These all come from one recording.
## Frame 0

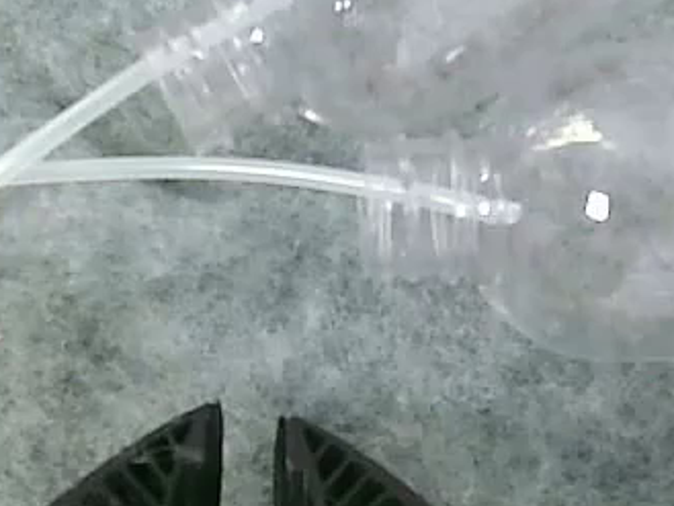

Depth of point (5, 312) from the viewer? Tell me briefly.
Roughly 0.138 meters.

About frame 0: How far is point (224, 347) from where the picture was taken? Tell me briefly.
Estimated at 0.139 meters.

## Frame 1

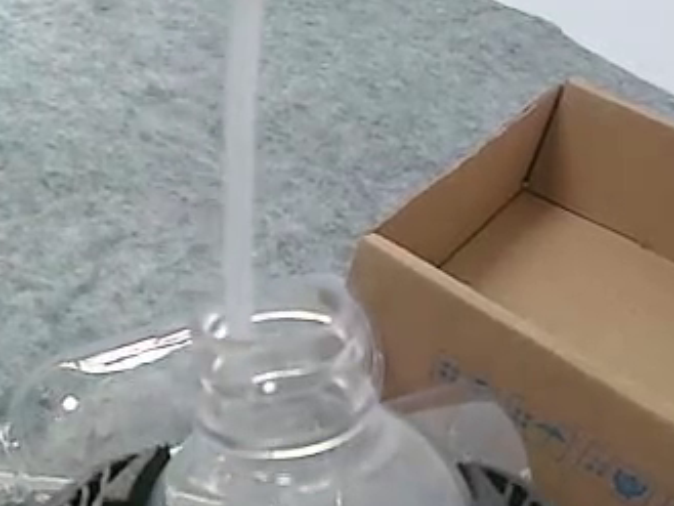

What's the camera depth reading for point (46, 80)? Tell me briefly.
Depth: 0.390 meters.

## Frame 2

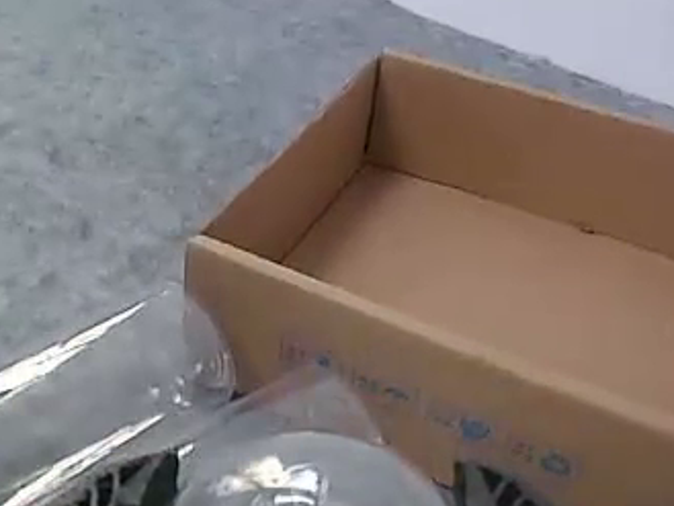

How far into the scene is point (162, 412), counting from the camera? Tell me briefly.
About 0.278 meters.

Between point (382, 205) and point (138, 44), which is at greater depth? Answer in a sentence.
The farther one is point (138, 44).

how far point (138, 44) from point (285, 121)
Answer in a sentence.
I'd say 0.100 meters.

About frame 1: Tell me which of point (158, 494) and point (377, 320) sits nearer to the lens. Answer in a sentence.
I'd say point (158, 494).

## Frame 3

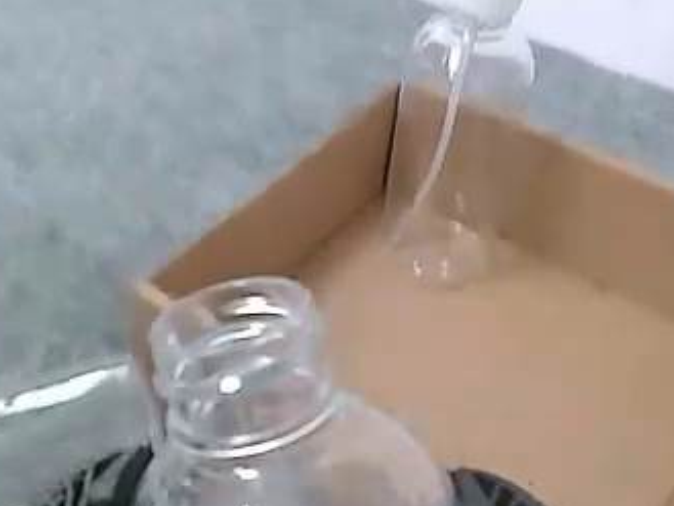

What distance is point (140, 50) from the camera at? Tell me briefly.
Roughly 0.450 meters.

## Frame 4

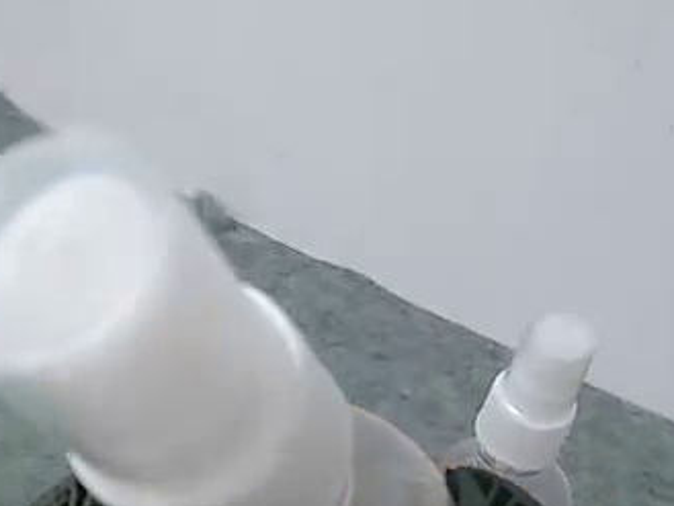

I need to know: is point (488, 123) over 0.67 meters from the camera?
No.

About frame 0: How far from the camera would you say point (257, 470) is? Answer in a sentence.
It's about 0.137 meters away.

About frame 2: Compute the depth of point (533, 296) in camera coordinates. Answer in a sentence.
Its depth is about 0.341 meters.

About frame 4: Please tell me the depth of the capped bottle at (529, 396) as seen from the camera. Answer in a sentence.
It's roughly 0.235 meters from the lens.

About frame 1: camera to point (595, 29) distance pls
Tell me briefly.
Maybe 0.511 meters.

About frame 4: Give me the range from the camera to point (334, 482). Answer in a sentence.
That's 0.098 meters.

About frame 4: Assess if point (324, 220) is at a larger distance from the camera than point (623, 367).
Yes.

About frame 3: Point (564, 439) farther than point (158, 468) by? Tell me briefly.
0.181 meters more distance.

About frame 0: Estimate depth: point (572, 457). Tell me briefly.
About 0.139 meters from the camera.

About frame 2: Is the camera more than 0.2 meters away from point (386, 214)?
Yes.

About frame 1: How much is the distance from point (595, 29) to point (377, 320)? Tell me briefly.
Somewhere around 0.309 meters.

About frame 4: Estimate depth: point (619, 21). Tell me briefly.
Estimated at 0.386 meters.

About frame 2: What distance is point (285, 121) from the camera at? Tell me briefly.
About 0.422 meters from the camera.

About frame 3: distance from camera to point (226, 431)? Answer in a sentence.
Point (226, 431) sits about 0.117 meters away.

